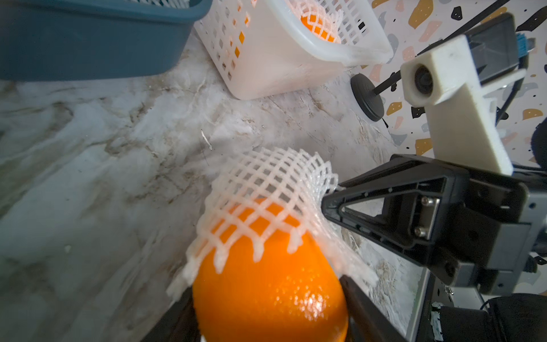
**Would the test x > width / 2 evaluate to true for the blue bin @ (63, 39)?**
No

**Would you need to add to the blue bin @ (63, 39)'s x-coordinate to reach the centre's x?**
Yes

